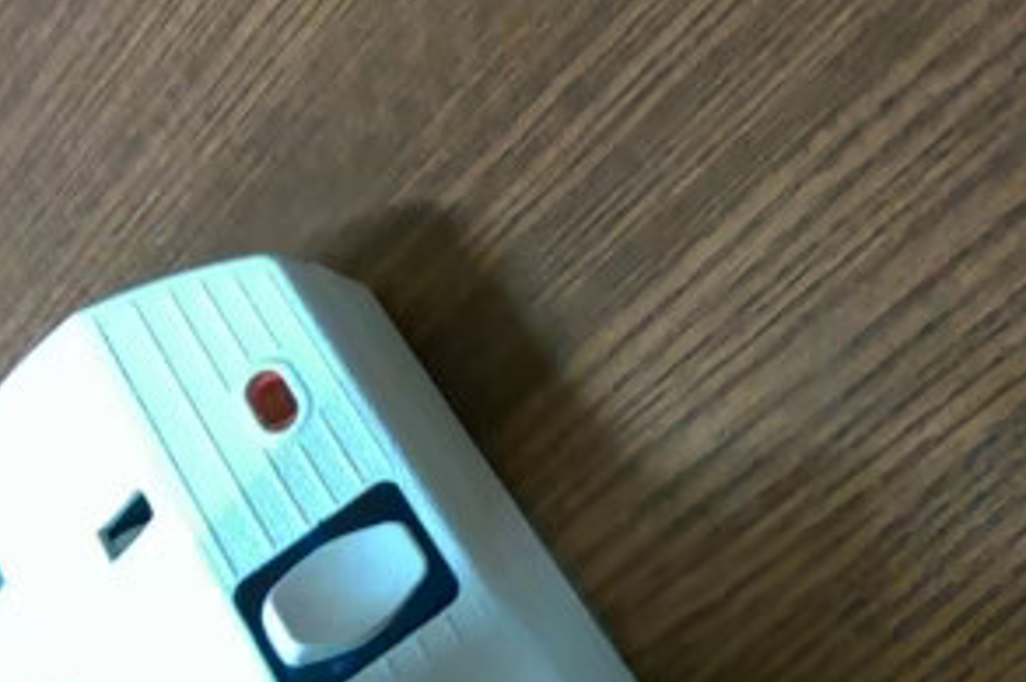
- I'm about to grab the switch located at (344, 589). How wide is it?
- 0.4 inches
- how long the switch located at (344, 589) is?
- 0.7 inches
